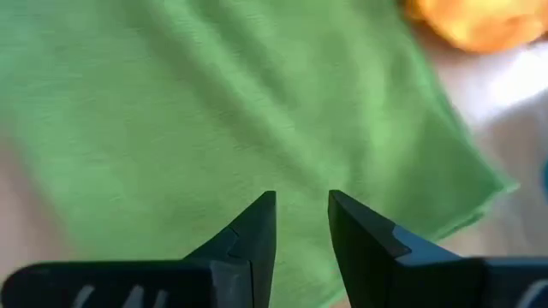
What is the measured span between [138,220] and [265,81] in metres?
0.090

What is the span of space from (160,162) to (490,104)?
19.4 cm

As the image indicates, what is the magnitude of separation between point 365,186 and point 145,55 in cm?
12.8

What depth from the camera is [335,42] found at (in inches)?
5.86

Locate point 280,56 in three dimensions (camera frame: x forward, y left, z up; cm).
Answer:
(14.2, -0.2, 5.1)

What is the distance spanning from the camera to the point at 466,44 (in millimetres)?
164

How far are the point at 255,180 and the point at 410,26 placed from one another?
12.5 cm

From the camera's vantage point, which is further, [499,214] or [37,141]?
[499,214]

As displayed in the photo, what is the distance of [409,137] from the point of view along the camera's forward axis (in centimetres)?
15.9

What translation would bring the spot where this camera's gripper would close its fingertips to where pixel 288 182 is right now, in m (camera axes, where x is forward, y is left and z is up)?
(0.033, 0.004, 0.004)

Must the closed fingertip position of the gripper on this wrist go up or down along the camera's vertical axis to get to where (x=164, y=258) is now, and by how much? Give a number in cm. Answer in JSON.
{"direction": "down", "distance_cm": 3.0}

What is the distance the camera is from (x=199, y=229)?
0.436ft

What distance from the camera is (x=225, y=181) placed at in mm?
135

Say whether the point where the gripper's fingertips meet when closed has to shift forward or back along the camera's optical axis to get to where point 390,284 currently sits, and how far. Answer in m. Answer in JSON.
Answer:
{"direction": "back", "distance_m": 0.049}

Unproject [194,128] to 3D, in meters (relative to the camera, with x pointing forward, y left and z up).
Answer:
(0.131, 0.038, 0.012)

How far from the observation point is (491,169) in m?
0.169

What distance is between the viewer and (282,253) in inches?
5.54

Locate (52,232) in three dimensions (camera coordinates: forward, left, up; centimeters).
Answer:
(12.0, 9.8, -3.4)

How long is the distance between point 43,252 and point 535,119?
0.282 m

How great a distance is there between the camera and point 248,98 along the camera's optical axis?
0.138 meters

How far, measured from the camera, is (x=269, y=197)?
9.7 centimetres

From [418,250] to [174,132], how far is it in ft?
0.359

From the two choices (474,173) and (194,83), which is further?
(474,173)

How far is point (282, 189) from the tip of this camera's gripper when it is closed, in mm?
33
